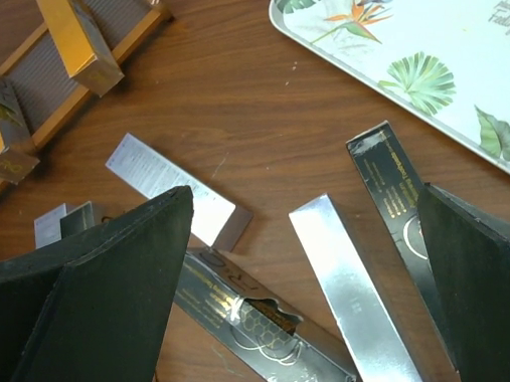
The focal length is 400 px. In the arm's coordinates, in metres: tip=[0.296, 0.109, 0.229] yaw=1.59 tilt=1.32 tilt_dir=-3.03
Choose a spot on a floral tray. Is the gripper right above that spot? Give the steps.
Floral tray: pixel (444, 24)
Where the gripper would land: (389, 268)
Offset right in the image: about 0.076 m
Offset up in the image: about 0.230 m
Image right, in the arm's axes = (cos(yaw), sin(yaw)) = (cos(1.59), sin(1.59)) = (-0.019, 1.000)
Image up, in the arm's axes = (-sin(yaw), cos(yaw)) = (-1.000, -0.019)
Move = offset right * image right + offset up * image up = 0.076 * (-0.019, 1.000) + 0.230 * (-1.000, -0.019) = (-0.231, 0.072) m
New position = tip + move = (0.296, 0.109) + (-0.231, 0.072) = (0.065, 0.181) m
Length of the move = sqrt((-0.231)^2 + 0.072^2) = 0.242 m
Lined up (within 0.02 m)? 0.242 >= 0.02, so no
